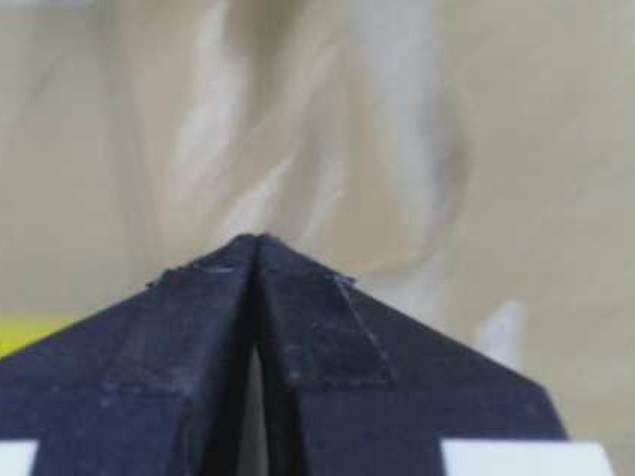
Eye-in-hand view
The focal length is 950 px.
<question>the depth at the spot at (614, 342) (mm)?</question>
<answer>177</answer>
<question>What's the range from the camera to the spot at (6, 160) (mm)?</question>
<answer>191</answer>
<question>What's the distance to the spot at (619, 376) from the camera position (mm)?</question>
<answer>174</answer>
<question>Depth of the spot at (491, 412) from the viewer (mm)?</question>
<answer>74</answer>
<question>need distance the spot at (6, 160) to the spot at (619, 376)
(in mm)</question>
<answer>125</answer>
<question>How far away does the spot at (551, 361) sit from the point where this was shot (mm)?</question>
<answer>174</answer>
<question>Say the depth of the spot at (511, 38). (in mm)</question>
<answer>212</answer>
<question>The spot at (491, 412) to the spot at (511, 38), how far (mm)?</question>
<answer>152</answer>
